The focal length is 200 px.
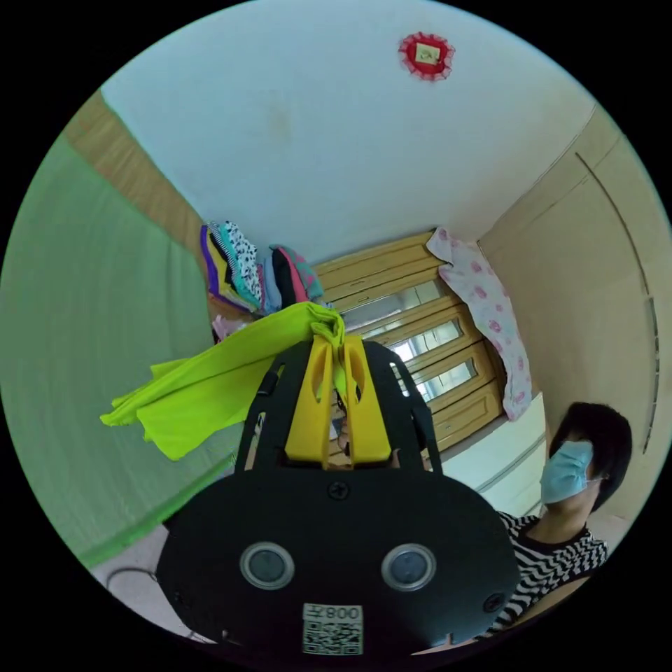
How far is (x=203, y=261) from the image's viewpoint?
2.274 feet

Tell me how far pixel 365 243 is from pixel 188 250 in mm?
1474

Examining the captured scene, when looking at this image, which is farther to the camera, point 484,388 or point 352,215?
point 484,388

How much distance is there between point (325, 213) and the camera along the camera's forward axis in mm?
1155

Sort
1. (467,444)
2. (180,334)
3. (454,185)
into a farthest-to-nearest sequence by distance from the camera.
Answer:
(467,444) → (454,185) → (180,334)

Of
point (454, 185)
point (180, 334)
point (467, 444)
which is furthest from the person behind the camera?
point (467, 444)

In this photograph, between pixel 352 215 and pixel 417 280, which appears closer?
pixel 352 215

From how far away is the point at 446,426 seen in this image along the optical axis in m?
1.501

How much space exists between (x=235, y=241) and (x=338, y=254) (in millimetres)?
1098

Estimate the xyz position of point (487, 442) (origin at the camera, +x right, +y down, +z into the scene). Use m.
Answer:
(1.391, 0.952, 1.393)

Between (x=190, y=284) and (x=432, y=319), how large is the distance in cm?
174.5

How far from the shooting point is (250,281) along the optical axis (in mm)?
814

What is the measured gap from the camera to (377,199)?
45.76 inches

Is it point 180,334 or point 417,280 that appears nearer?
point 180,334

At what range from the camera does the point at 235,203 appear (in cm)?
79.4

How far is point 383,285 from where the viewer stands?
1639mm

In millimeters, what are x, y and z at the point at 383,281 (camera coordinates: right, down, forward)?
(375, -531, 1644)

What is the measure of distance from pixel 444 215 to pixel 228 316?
2.045 m

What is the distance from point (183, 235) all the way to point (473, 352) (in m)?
2.238

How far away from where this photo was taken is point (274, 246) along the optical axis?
3.954ft

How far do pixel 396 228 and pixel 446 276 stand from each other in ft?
2.104

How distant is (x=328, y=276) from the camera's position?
5.331ft

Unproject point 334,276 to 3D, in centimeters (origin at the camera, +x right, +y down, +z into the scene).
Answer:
(-4.6, -56.3, 162.7)
